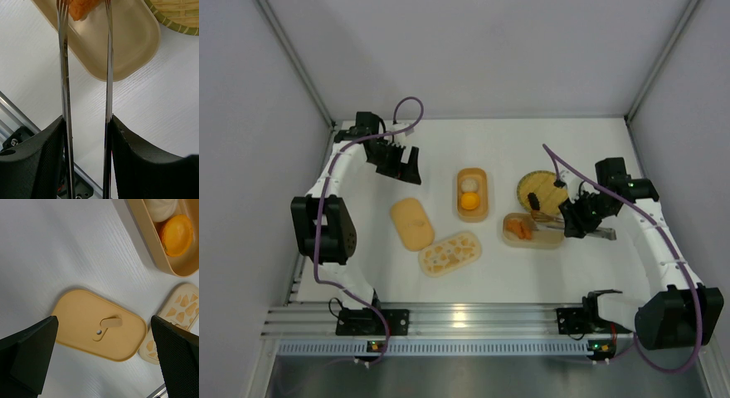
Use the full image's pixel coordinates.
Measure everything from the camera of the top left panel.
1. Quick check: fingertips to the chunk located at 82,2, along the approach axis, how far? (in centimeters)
14.5 centimetres.
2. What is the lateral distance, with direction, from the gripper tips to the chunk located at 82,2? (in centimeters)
It comes to 0.7 centimetres left.
